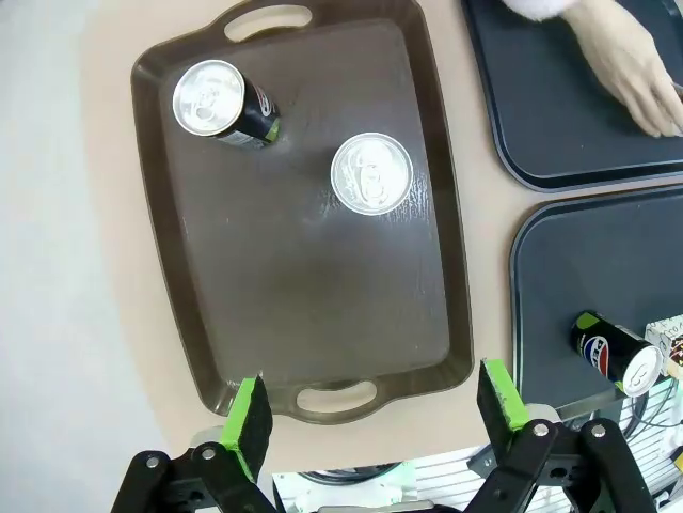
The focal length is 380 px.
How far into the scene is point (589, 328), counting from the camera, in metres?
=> 0.350 m.
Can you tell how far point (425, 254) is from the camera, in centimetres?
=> 36.6 cm.
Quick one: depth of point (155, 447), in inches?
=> 17.1 in.
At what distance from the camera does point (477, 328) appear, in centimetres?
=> 38.6 cm.
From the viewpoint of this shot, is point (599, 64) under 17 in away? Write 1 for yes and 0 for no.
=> 1
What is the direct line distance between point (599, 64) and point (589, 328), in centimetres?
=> 27.0 cm.
